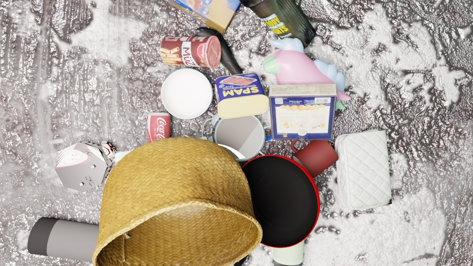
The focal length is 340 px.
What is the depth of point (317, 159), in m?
0.802
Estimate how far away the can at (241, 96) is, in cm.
79.1
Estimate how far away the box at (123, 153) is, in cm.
76.5
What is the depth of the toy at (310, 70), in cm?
79.9
